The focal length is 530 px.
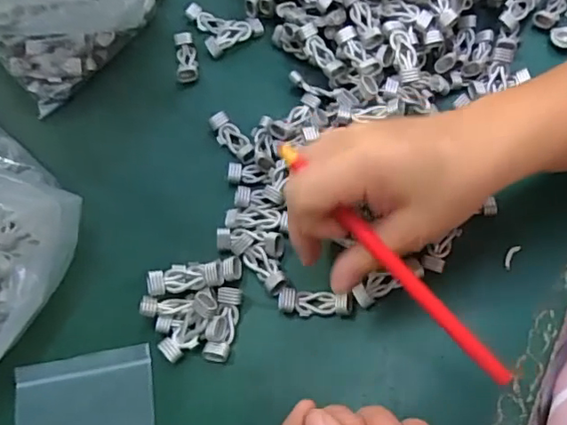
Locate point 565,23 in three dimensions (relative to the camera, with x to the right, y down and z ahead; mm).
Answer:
(218, -146, 399)

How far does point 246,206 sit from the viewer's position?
36.8cm

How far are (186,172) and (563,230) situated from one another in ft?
0.857

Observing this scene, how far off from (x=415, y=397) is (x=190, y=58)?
0.308 meters

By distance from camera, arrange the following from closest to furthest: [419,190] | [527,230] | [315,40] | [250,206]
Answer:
[419,190]
[527,230]
[250,206]
[315,40]

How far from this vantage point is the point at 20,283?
1.094 feet

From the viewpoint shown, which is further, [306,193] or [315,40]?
[315,40]

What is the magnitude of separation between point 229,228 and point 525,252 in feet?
0.635

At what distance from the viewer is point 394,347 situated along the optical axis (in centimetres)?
31.5

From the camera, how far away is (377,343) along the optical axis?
0.318 meters

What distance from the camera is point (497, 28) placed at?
410 millimetres

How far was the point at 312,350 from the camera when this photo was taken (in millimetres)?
322

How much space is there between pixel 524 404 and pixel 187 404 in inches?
7.86

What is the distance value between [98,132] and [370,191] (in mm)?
242

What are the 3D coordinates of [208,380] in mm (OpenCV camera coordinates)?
(-44, 102, 326)

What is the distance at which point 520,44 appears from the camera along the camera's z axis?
0.398m

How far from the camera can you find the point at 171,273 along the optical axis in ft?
1.141

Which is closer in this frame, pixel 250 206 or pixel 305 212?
pixel 305 212

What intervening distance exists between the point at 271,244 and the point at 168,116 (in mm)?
140

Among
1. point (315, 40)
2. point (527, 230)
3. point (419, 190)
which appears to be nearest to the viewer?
point (419, 190)

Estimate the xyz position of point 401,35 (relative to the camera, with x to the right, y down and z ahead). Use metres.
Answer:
(0.082, -0.120, 0.369)

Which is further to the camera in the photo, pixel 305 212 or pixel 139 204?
pixel 139 204

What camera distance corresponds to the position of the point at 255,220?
361mm
